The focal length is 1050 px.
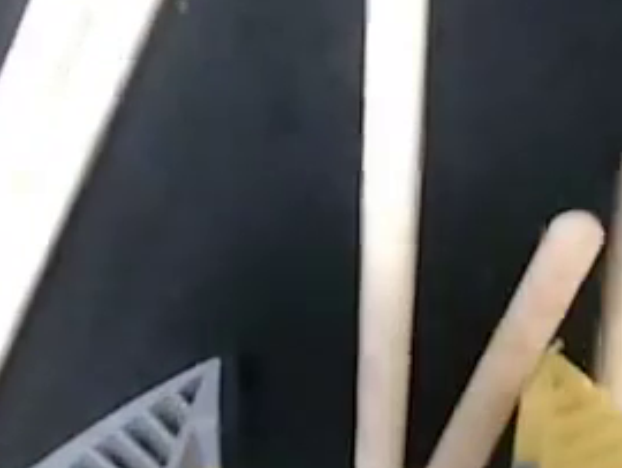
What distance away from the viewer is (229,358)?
12.0 centimetres

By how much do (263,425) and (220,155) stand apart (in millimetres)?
33

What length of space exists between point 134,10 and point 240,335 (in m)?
0.038

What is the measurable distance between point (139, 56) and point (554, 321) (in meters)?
0.055

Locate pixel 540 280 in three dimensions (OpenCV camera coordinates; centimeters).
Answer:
(2.6, 0.5, 12.0)

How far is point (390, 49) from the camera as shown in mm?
110

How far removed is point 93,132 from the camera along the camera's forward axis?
11.0 cm

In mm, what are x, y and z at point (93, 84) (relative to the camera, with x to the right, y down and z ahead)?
(-23, -16, 109)

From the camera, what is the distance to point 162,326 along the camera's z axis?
118 millimetres

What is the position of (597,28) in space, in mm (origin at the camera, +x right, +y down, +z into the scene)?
(30, -22, 111)

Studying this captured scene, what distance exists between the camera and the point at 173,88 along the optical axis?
0.110 meters

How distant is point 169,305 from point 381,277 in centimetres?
2.4

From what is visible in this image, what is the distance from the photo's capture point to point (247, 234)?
0.115 metres

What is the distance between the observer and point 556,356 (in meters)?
0.123

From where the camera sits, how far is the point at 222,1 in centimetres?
10.8

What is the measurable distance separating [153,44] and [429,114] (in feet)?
0.099

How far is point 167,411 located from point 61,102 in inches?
1.44

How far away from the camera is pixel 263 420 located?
12.2cm
